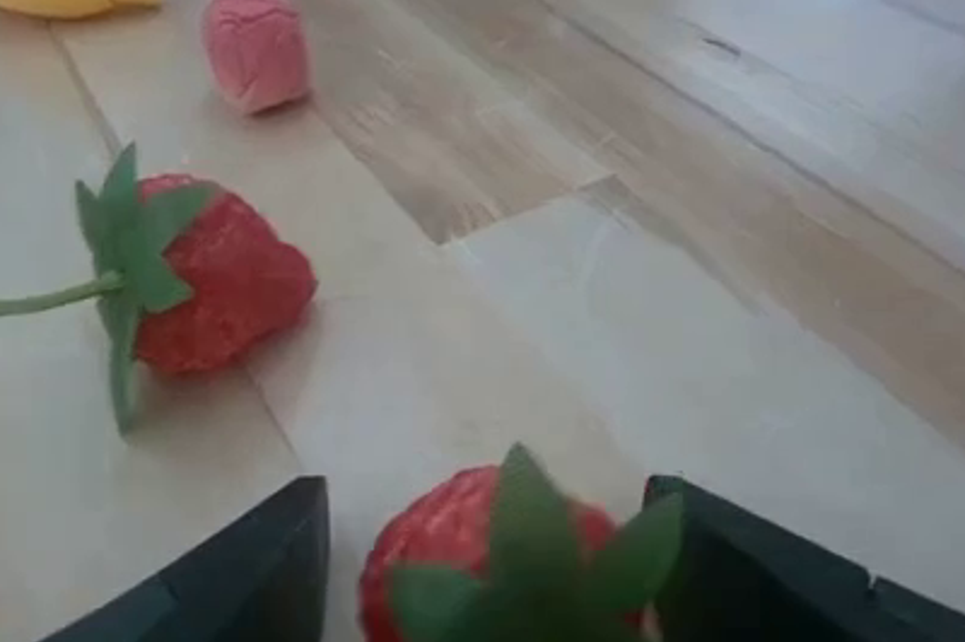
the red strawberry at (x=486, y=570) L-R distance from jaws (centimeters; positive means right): -0.4
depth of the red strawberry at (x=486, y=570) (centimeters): 7.8
